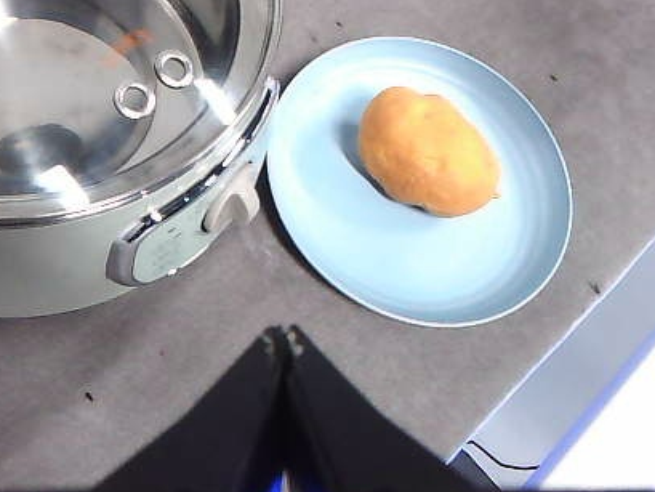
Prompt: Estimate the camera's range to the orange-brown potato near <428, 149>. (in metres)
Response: 0.426 m

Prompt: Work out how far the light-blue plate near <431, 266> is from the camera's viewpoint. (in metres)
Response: 0.447 m

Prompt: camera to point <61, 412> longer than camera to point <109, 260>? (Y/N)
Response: Y

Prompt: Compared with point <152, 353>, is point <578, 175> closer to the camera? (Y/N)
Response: N

